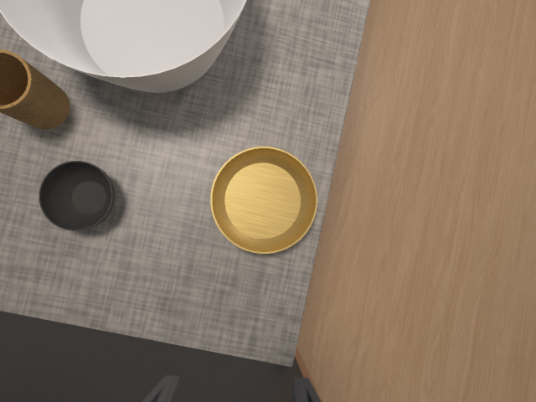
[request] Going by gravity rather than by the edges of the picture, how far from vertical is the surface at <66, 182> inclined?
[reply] 41°
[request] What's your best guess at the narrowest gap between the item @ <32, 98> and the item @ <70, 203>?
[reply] 0.058 m
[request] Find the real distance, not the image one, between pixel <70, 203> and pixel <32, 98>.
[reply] 0.130 m
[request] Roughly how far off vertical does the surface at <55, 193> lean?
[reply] 31°
